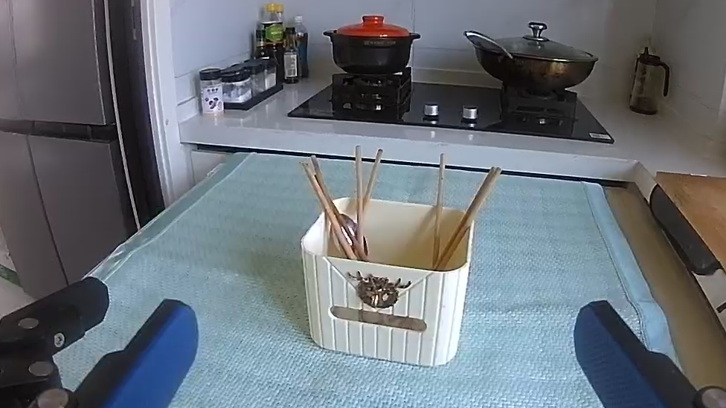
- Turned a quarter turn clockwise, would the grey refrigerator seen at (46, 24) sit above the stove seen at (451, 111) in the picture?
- yes
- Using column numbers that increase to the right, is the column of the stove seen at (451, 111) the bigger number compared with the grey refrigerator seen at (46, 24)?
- yes
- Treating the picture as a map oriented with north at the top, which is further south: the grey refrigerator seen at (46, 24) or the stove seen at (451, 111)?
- the stove
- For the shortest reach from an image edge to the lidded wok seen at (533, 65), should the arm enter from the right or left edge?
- right
